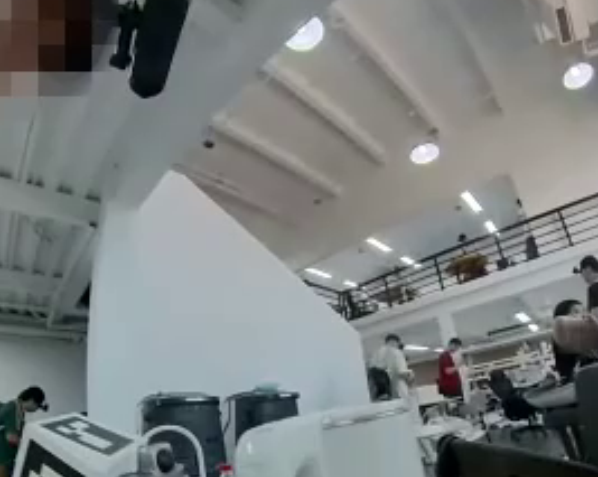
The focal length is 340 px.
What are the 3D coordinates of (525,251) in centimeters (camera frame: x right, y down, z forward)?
(391.6, 8.2, 520.7)

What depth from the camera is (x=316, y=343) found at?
4320 mm

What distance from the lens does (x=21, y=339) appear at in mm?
3652

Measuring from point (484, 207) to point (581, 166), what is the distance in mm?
2101

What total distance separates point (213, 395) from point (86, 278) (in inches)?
72.82

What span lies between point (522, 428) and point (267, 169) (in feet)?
20.528

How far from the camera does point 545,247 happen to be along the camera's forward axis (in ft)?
16.446

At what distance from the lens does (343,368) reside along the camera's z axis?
4.655m

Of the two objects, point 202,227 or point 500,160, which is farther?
point 500,160

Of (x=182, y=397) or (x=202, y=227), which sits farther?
(x=202, y=227)

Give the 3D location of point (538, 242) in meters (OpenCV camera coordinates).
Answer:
(4.123, -0.093, 5.116)

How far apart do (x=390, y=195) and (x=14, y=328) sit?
6.969 metres

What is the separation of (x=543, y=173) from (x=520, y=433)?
14.418 ft

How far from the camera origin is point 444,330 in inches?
226.87

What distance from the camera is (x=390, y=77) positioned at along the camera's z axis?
5.486 meters

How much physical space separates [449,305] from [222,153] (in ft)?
16.249

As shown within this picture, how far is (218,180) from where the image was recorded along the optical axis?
6794 millimetres

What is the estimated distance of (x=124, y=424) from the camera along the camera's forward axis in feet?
6.092

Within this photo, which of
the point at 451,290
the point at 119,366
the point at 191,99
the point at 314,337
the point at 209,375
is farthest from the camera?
the point at 451,290

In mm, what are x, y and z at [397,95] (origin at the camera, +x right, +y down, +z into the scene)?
(1725, -2638, 5961)

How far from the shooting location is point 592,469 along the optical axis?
498mm

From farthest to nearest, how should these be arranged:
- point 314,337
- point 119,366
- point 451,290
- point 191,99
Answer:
point 451,290
point 314,337
point 119,366
point 191,99
